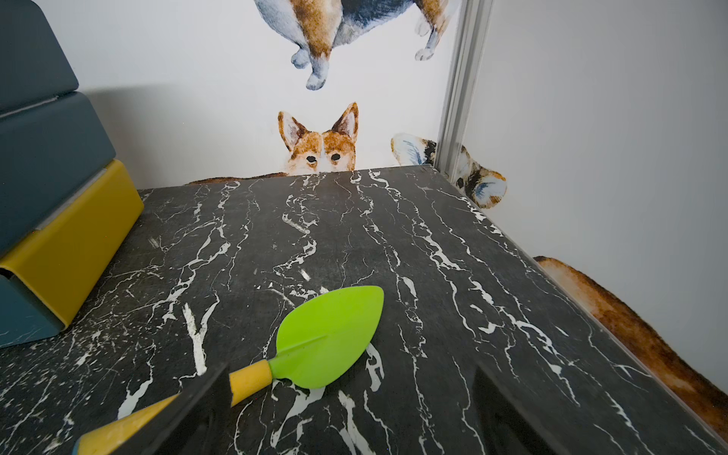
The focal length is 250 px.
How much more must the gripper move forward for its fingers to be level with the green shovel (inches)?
3.8 inches
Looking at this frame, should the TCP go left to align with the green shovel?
yes
